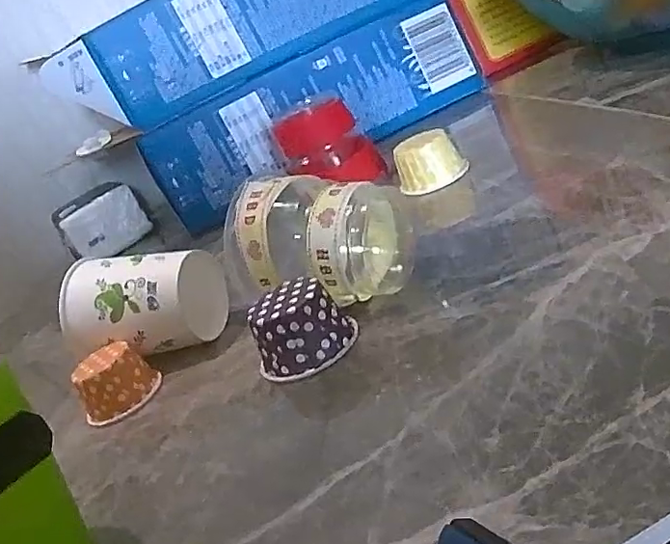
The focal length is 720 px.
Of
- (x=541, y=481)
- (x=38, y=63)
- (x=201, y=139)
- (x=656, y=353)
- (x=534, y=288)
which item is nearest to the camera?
(x=541, y=481)

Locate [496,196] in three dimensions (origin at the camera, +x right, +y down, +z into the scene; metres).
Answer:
(0.091, -0.043, 0.394)

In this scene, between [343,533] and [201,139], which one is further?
[201,139]

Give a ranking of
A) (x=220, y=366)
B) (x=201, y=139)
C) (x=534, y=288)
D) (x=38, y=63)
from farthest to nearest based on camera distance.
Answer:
1. (x=38, y=63)
2. (x=201, y=139)
3. (x=220, y=366)
4. (x=534, y=288)

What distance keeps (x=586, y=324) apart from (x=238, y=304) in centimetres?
22.8

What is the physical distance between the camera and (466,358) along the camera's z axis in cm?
26.5

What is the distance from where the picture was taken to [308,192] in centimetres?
34.2

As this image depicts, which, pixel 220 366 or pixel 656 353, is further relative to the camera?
pixel 220 366

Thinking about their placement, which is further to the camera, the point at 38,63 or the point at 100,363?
the point at 38,63

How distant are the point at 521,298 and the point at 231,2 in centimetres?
39.0

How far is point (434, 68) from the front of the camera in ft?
2.004

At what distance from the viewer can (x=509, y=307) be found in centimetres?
28.3

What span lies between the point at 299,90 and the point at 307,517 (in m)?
0.439

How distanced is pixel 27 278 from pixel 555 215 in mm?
688

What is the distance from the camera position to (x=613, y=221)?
307 mm

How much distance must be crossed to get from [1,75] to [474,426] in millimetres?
742

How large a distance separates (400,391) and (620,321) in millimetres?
86

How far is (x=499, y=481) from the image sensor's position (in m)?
0.199

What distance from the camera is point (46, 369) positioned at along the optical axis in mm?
487

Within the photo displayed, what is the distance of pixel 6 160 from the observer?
2.580 feet

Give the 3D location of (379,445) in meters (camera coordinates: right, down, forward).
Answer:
(0.016, 0.058, 0.241)

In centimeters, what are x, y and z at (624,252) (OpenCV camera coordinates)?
(11.9, -1.0, 27.9)

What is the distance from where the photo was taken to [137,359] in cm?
36.4
